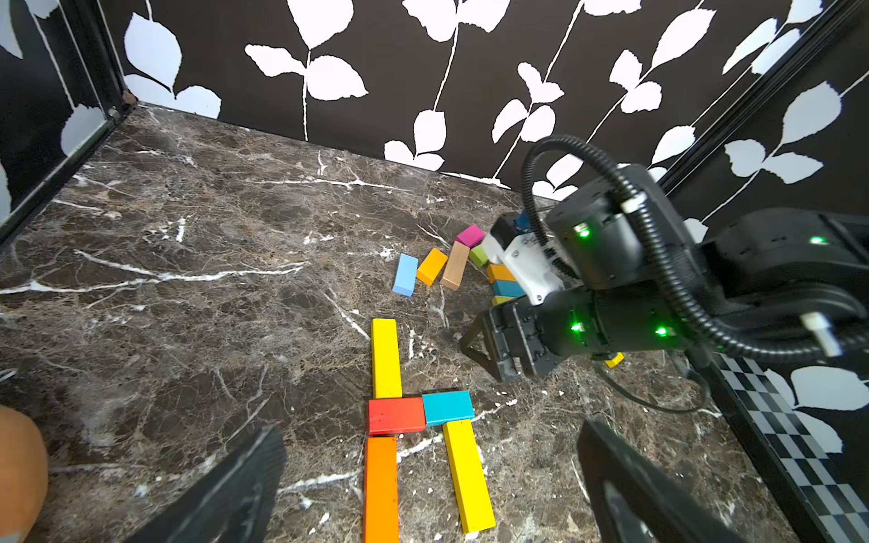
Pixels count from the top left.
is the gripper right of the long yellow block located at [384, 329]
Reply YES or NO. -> YES
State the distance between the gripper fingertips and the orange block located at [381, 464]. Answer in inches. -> approx. 9.3 in
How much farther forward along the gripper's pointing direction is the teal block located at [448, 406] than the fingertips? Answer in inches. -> approx. 6.9 in
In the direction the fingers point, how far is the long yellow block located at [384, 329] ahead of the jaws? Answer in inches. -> approx. 9.4 in
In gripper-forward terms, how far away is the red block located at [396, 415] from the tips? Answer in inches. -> approx. 6.1 in
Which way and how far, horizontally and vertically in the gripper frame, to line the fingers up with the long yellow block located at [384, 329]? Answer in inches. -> left: 2.0 in and down: 5.8 in
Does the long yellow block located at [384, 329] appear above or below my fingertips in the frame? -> above
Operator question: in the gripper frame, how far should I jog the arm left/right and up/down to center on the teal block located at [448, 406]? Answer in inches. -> right: 1.0 in and down: 7.9 in
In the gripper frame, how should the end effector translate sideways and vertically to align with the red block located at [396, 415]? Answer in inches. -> left: 1.2 in and down: 7.4 in
